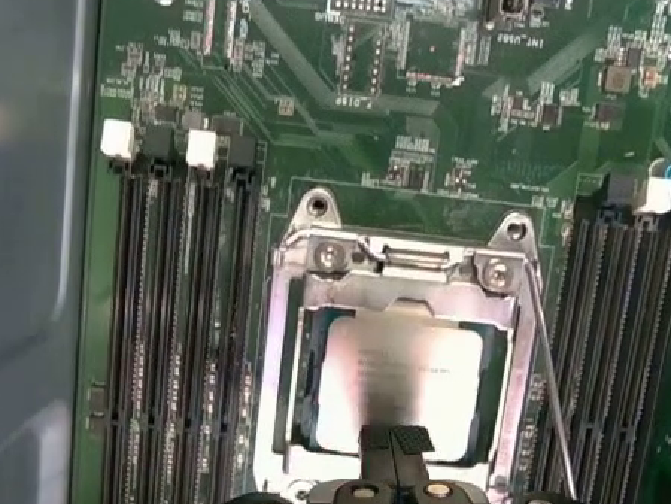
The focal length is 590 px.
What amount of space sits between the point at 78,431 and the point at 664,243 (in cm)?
17.6

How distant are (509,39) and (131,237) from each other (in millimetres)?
117

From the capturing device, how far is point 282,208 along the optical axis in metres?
0.17

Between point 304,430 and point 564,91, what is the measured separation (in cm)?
12.0

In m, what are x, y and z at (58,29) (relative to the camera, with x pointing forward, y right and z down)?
(0.142, -0.067, -0.054)

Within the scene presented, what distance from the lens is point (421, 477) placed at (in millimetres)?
125

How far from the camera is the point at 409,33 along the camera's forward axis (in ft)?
0.52

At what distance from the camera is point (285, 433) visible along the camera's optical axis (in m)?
0.17

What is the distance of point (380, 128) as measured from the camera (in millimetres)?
161

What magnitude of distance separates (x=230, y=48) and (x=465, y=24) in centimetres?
6.4

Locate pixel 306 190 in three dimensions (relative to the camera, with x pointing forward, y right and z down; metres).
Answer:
(0.164, -0.008, -0.017)

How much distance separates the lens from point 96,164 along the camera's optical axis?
16.1 centimetres

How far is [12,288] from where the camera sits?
0.14 m

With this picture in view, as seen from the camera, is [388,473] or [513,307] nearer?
[388,473]

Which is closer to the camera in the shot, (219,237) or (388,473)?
(388,473)

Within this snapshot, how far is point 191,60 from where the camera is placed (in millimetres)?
158

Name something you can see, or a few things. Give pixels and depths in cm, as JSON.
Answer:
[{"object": "motherboard", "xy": [448, 52], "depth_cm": 15.8}, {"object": "thin lever rod", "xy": [553, 395], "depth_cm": 17.1}, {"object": "cpu", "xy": [403, 364], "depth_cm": 16.5}]
